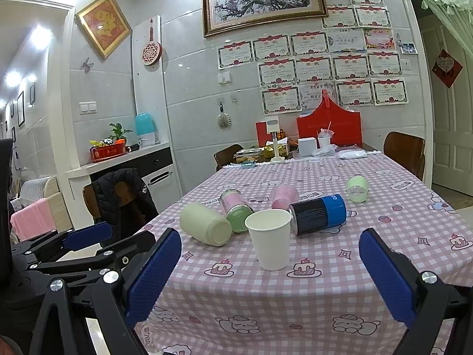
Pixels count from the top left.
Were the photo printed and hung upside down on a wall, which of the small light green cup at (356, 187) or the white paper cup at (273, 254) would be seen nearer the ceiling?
The white paper cup.
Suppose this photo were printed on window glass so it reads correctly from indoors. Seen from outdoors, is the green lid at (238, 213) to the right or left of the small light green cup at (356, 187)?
Right.
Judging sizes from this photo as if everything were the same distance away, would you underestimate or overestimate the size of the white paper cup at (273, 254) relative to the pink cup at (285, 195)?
Overestimate.
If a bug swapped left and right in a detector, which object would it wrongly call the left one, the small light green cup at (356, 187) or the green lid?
The small light green cup.
